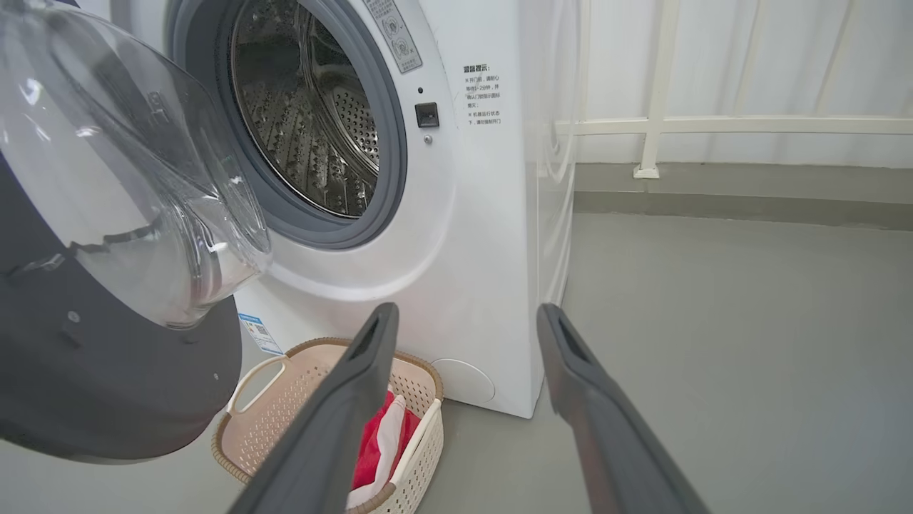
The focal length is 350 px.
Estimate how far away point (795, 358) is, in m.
0.587
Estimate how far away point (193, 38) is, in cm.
40.6
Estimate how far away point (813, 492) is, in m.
0.417
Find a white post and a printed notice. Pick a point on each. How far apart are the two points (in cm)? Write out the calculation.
White post: pixel (645, 172), depth ≈ 107.9 cm
Printed notice: pixel (480, 79), depth ≈ 29.8 cm
Gap in the image plane ≈ 57.8 cm
Depth gap = 107.9 - 29.8 = 78.1 cm
Distance = √(gap in the image plane² + depth gap²) = √(57.8² + 78.1²) = 97.2 cm
